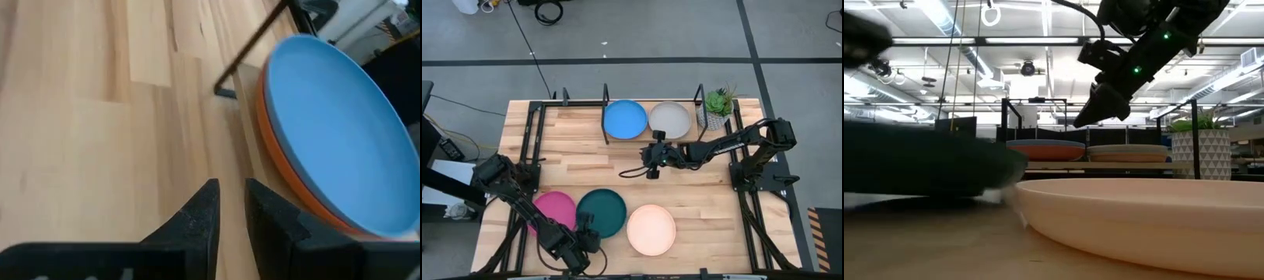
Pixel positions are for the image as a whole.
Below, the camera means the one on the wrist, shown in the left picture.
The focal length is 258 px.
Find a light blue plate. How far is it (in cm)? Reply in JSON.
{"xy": [338, 134], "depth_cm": 26.0}
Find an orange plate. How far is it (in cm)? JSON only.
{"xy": [291, 181], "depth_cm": 18.3}
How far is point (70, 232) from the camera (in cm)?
17.1
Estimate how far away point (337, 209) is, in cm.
17.2
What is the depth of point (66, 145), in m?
0.192
